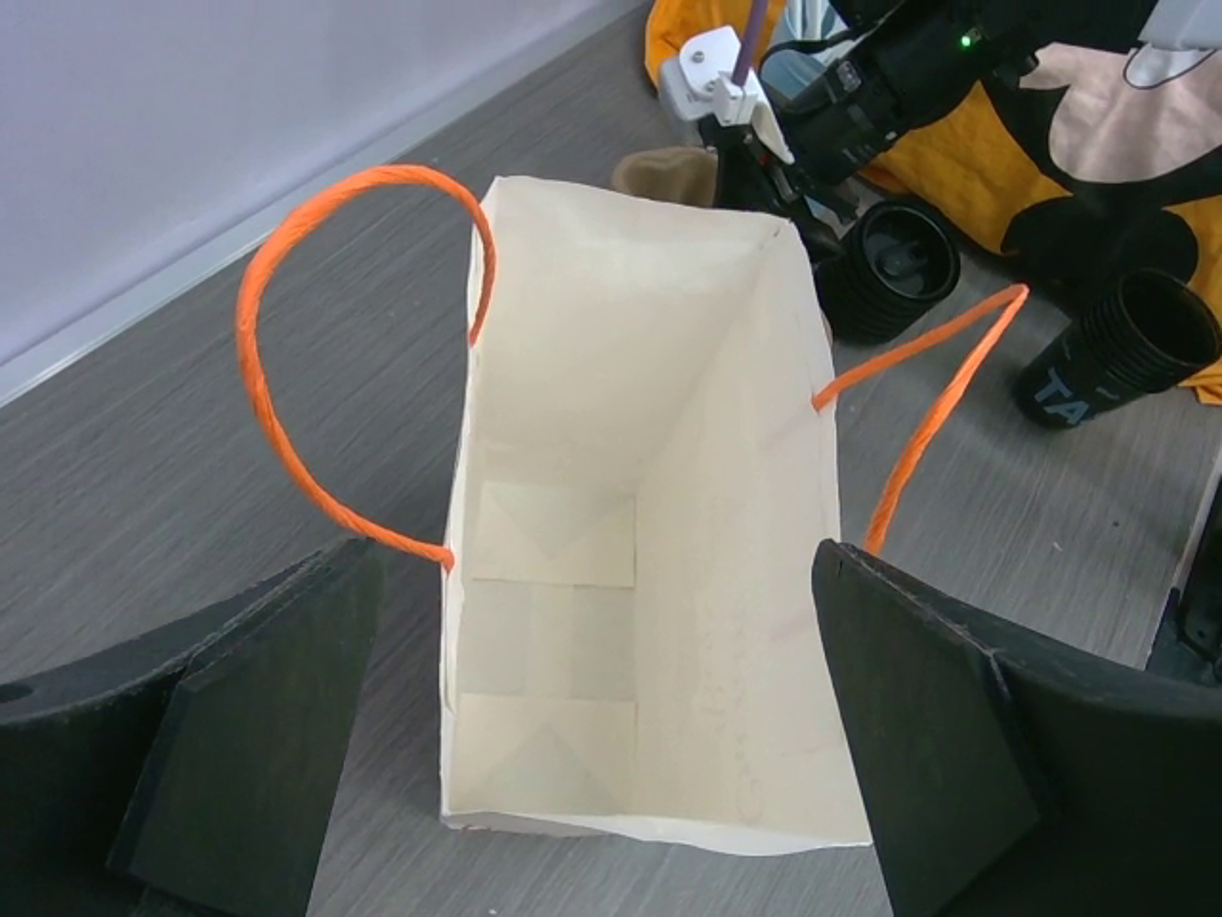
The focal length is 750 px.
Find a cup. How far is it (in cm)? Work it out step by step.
Pixel: (1138, 325)
Edge pixels: (1086, 310), (1137, 395)
Span in the image = sqrt((1137 - 1086)**2 + (395 - 310)**2) = 99 px
True span ~ 7.4 cm
Depth = focal length * true span / span in the image = 750 * 7.4 / 99 = 56.1 cm
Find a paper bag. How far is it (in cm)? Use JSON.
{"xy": [638, 686], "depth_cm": 46.4}
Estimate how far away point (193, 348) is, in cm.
49.5
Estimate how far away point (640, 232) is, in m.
0.283
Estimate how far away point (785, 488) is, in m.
0.270
